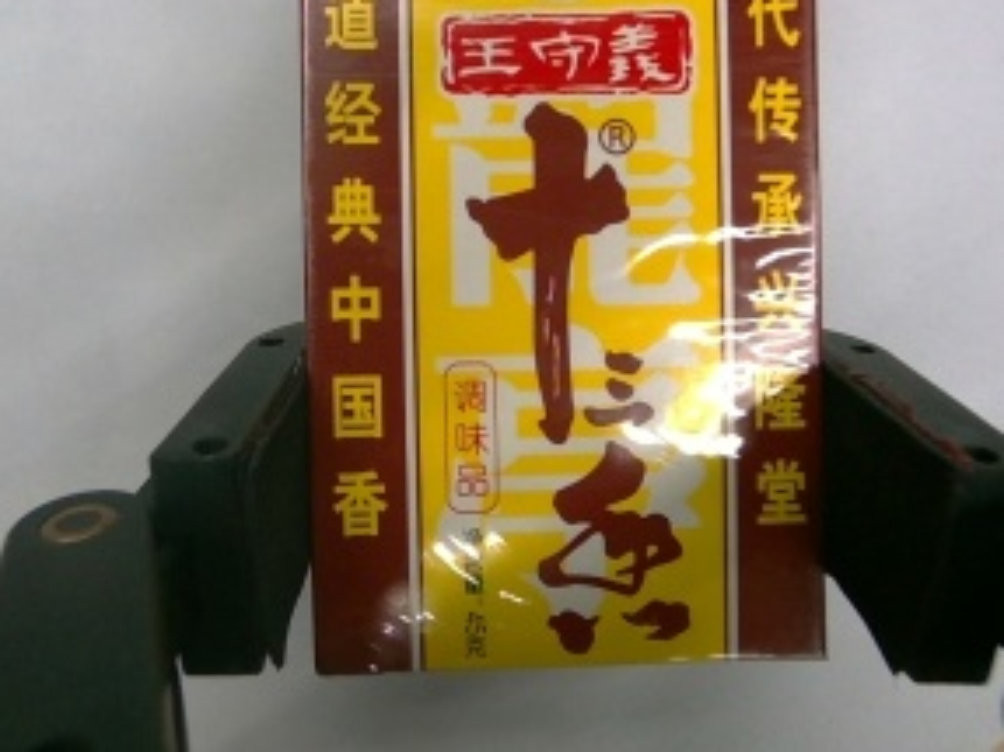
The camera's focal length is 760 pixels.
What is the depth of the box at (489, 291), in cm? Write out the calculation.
Actual size ≈ 5.3 cm
Edges: (310, 294), (817, 288)
Apparent size = √((817 - 310)² + (294 - 288)²) = 507 px
Distance = focal length × actual size / apparent size = 760 × 5.3 / 507 = 7.9 cm
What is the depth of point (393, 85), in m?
0.077
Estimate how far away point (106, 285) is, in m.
0.125
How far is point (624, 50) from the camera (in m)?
0.077
